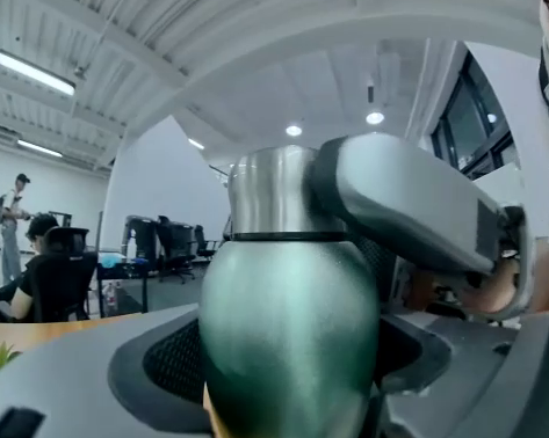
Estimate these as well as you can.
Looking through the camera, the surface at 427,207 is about 3.9 cm away.
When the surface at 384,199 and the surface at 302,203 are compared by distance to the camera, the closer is the surface at 384,199.
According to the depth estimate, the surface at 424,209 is 3.9 cm from the camera.
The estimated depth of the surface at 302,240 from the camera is 6.5 cm.
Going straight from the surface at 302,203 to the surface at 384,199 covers 3.1 cm.
